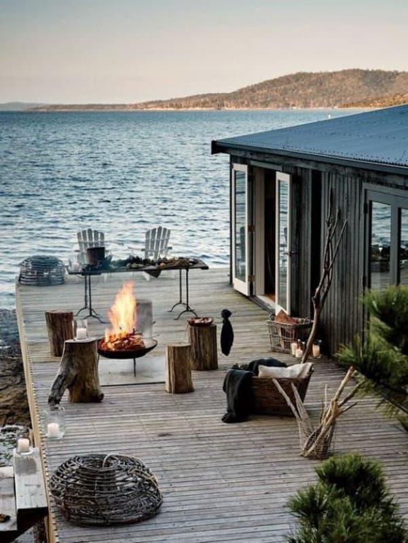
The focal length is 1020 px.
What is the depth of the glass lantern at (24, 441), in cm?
782.8
